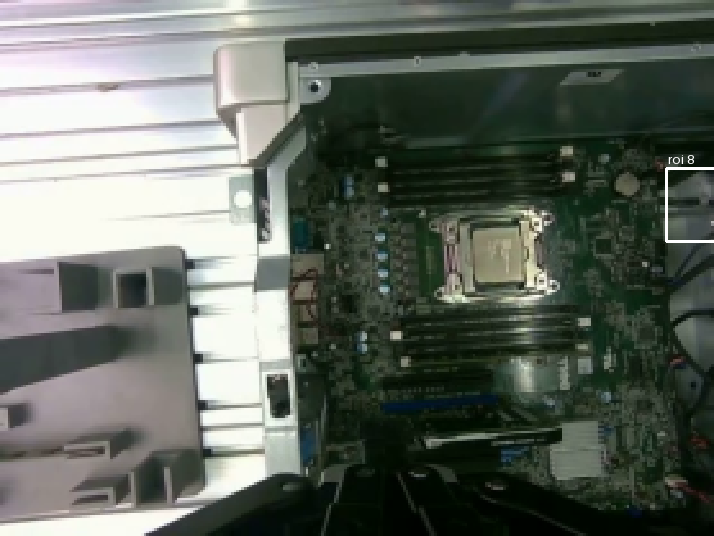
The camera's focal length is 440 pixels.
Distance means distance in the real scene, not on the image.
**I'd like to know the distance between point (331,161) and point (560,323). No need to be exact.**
23 cm

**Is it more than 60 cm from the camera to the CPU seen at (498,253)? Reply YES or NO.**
NO

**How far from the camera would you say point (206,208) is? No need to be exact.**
38 cm

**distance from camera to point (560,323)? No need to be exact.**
35 cm

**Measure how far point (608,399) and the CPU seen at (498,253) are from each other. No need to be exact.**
15 cm

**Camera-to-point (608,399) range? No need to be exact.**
35 cm

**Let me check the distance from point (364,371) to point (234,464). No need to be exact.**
14 cm

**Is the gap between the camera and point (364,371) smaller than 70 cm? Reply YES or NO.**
YES

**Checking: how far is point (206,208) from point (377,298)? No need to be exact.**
16 cm

